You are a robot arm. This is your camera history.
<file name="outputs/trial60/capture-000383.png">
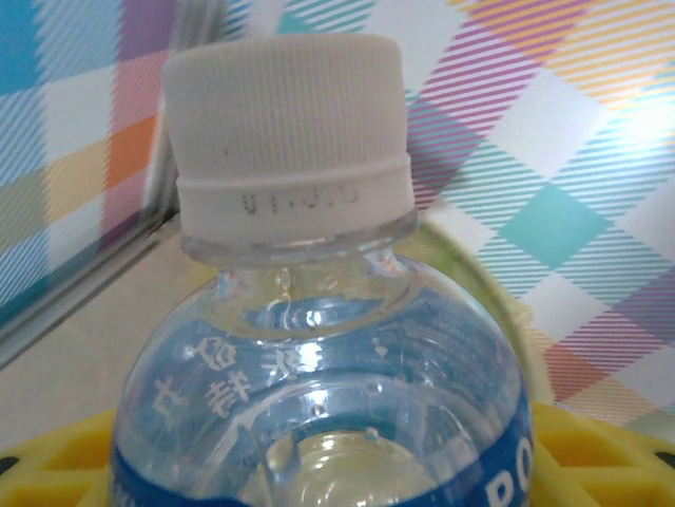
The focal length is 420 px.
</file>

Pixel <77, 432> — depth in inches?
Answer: 3 inches
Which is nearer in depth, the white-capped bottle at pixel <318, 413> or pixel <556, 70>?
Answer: The white-capped bottle at pixel <318, 413>
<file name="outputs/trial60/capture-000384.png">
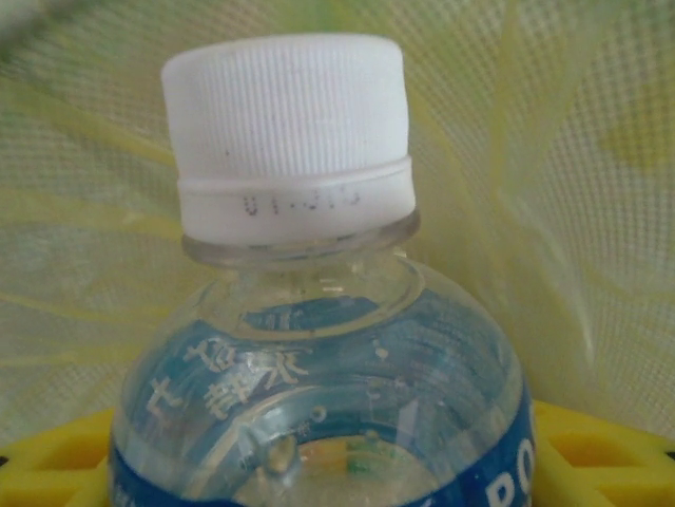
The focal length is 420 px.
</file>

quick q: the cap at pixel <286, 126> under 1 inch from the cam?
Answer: No
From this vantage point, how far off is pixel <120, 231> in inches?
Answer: 6 inches
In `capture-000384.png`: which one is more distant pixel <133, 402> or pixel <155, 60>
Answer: Pixel <155, 60>
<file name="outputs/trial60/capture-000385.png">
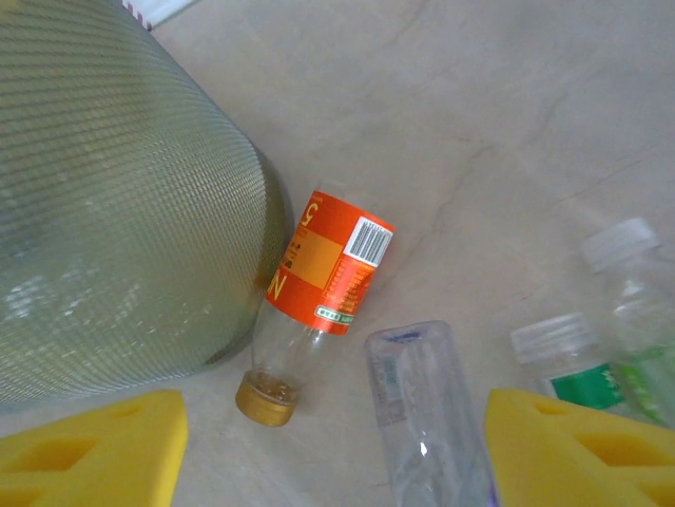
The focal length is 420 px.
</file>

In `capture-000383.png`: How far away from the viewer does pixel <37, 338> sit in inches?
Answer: 18 inches
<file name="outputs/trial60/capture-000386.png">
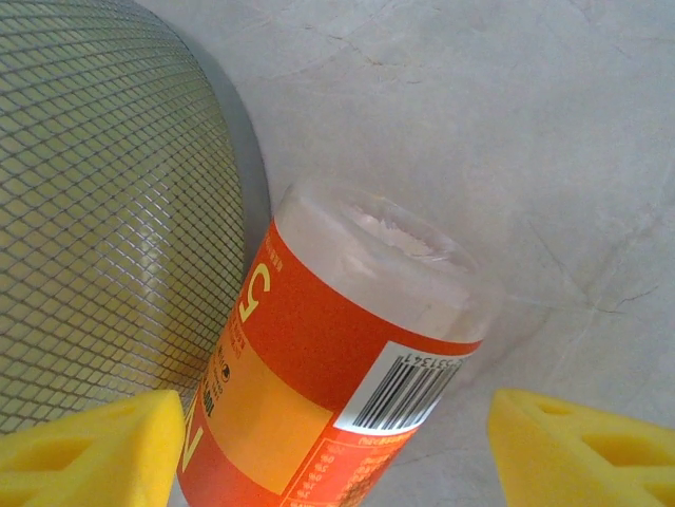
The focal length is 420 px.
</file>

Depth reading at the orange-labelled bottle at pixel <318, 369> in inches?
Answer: 3 inches
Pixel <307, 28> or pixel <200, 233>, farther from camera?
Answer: Pixel <307, 28>
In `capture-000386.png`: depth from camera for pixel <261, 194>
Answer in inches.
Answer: 6 inches
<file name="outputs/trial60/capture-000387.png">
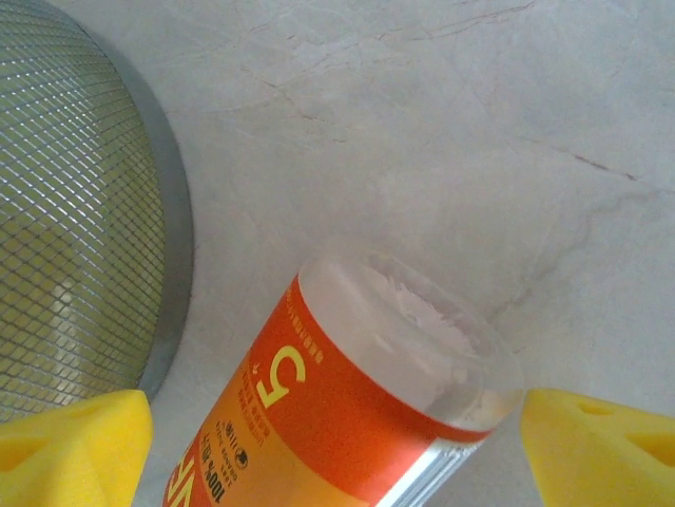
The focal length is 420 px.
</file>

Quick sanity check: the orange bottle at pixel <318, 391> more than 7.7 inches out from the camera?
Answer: No
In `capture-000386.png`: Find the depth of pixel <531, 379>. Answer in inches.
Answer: 5 inches
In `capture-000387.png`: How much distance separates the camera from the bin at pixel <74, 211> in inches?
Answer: 4 inches
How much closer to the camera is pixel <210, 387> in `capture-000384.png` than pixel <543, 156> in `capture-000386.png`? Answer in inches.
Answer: 2 inches
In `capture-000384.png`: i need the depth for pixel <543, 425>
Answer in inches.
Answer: 3 inches
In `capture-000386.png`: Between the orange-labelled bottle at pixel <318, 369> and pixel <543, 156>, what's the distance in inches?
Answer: 3 inches
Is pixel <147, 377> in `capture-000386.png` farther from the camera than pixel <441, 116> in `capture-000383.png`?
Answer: No
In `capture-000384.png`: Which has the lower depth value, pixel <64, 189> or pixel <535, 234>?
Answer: Pixel <64, 189>
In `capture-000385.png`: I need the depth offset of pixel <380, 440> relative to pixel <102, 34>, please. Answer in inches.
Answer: 5 inches
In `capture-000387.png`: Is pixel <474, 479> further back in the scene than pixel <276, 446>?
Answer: Yes
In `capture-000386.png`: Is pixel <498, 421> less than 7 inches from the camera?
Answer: Yes
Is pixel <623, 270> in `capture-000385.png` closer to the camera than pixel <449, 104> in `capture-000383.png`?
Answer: Yes
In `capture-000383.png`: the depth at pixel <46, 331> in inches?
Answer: 18 inches
